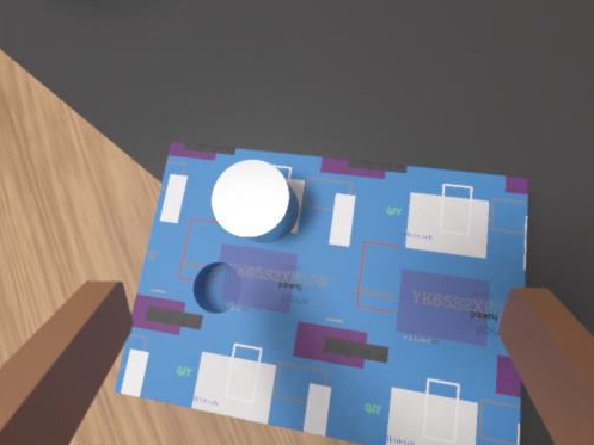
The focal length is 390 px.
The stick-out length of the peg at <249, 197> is 2.6cm.
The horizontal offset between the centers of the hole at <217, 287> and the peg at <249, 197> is 3.9cm.
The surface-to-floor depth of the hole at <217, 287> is 1.2cm.
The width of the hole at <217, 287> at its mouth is 2.1cm.
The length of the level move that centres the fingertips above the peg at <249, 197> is 4.7cm.
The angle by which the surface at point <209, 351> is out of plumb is 90°.
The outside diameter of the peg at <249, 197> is 3.0cm.
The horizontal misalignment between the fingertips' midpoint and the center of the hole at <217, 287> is 5.0cm.
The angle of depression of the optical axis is 77°.
